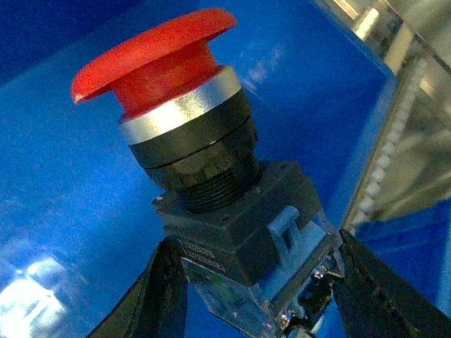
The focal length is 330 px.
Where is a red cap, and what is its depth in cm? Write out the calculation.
Position in the image: (168, 60)
Endpoints: (141, 33), (173, 96)
Size in pixels = √((173 - 141)² + (96 - 33)²) = 71 px
Physical size ≈ 1.4 cm
Depth = focal length · physical size / size in pixels = 330 · 1.4 / 71 = 6.5 cm
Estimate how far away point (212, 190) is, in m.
0.075
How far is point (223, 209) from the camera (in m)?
0.076
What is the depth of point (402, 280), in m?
0.076
